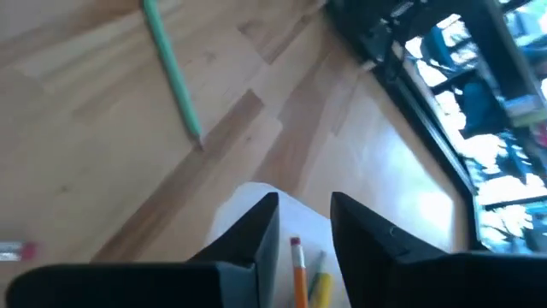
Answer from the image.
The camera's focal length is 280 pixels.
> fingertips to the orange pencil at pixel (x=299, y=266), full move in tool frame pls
3mm right / 76mm down / 48mm forward.
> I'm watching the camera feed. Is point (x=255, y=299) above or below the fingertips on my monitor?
Below.
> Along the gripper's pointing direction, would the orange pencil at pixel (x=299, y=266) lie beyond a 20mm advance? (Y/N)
Y.
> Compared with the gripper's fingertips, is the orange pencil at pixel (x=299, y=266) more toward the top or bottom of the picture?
Bottom.
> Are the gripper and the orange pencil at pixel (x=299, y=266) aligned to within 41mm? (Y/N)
N.
